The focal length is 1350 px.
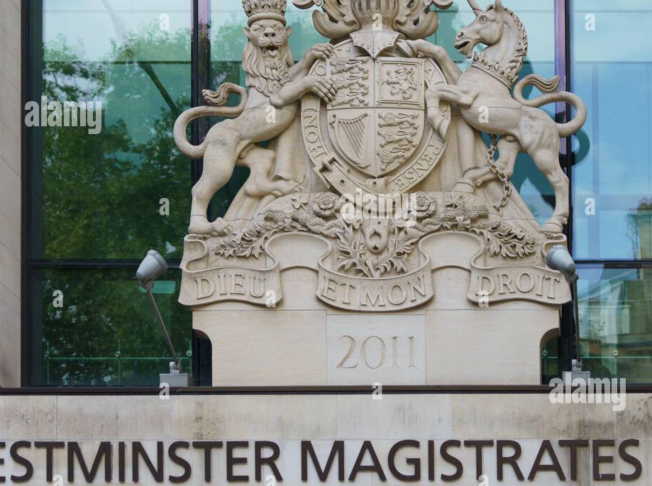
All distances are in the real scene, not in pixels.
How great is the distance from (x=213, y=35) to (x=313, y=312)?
16.7 feet

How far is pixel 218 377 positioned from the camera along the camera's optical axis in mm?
17475

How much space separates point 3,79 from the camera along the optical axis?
1882 centimetres

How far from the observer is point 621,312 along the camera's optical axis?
19290 mm

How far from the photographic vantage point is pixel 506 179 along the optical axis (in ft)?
59.5

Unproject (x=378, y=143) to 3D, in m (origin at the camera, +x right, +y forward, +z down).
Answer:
(0.69, 17.89, -1.31)

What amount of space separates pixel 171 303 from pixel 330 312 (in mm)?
3160

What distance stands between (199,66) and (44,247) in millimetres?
3492

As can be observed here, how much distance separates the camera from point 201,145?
18.4 meters

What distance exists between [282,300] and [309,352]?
0.77 metres

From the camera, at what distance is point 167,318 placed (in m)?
19.6

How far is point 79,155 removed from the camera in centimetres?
2011

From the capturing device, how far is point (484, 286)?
57.3 feet

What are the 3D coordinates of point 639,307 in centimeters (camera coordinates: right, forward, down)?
(451, 1930, 93)

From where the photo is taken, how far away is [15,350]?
19.0m

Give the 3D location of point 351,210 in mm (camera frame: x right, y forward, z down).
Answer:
(337, 17828, -430)

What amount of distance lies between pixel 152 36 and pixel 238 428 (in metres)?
6.90

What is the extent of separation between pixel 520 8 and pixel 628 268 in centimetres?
418
